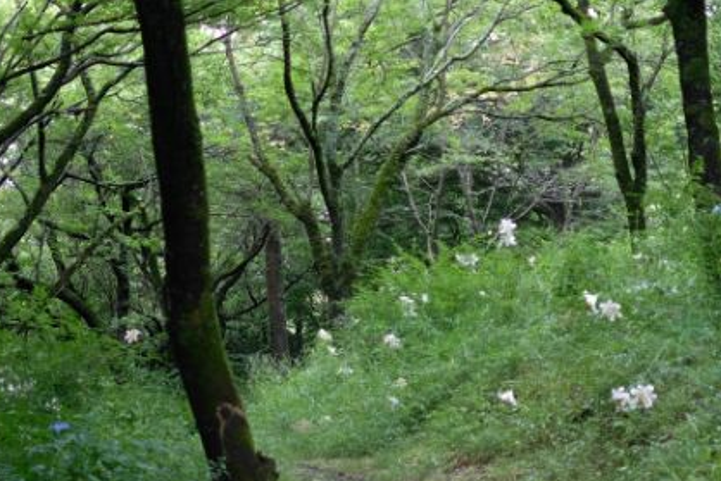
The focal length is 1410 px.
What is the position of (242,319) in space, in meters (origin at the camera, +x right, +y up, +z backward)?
(-2.84, -1.91, -33.97)

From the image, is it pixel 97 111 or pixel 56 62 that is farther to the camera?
pixel 97 111

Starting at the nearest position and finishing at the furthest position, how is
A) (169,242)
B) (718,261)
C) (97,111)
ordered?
(169,242) → (718,261) → (97,111)

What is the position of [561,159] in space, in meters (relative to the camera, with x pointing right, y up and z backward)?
(4.11, 1.65, -29.05)

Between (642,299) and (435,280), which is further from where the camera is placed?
(435,280)

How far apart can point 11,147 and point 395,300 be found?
10.0 meters

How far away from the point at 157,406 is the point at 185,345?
2489mm

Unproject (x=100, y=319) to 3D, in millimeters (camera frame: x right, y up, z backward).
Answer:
(-4862, -1492, -26479)

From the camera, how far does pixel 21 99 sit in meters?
20.5

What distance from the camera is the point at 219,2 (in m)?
15.6

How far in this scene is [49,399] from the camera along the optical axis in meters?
9.16

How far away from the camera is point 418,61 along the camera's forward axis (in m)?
22.6

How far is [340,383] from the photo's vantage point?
15147mm

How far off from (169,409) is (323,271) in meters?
11.2

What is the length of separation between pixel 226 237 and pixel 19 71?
1410 centimetres

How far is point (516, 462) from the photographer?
10086 millimetres

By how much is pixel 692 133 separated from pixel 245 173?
44.7 feet

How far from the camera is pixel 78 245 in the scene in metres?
29.3

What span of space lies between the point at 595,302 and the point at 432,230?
15634mm

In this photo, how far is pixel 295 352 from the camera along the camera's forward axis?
32.0 meters

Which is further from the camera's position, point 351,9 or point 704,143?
point 351,9

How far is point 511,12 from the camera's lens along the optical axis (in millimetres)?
22649

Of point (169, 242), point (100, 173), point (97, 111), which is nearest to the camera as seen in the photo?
point (169, 242)
